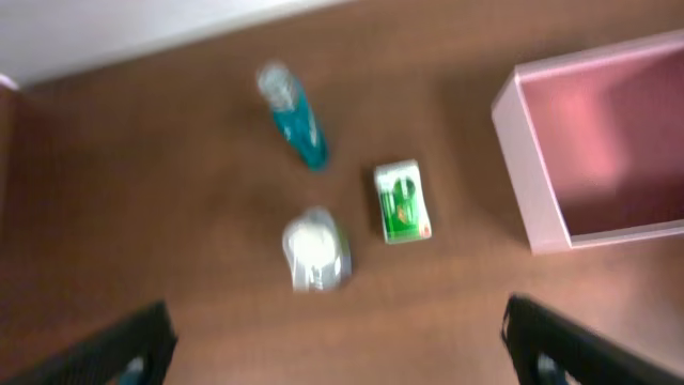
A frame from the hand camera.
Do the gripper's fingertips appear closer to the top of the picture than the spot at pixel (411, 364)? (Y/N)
Y.
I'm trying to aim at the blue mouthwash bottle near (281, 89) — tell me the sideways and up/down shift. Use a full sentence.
The gripper is lined up with the blue mouthwash bottle once it moves 5.8 cm to the left and 1.6 cm up.
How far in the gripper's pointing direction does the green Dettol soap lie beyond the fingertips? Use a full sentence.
Depth-wise, along the approach, the green Dettol soap lies in front of the fingers by 29.1 cm.
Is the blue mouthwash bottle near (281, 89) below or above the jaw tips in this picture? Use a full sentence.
The blue mouthwash bottle near (281, 89) appears above the jaw tips in the picture.
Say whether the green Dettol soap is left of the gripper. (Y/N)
N
